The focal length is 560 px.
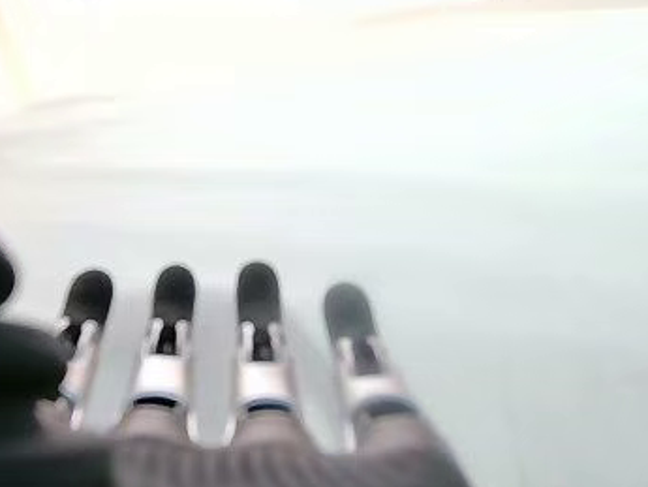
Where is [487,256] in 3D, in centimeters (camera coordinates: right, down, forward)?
(7.0, 0.6, 27.6)

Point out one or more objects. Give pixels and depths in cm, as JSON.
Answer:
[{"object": "flat white cover", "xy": [536, 168], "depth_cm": 33.5}]

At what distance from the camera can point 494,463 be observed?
0.664ft

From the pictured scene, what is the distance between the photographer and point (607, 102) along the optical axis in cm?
39.1

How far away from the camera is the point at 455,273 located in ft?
0.89

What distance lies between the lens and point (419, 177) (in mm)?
346

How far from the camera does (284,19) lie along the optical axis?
2.80 metres

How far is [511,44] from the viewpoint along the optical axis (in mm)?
516

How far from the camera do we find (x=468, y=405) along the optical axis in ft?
0.71

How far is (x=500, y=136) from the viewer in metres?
0.37

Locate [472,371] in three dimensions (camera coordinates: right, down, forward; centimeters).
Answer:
(5.3, 4.7, 22.7)
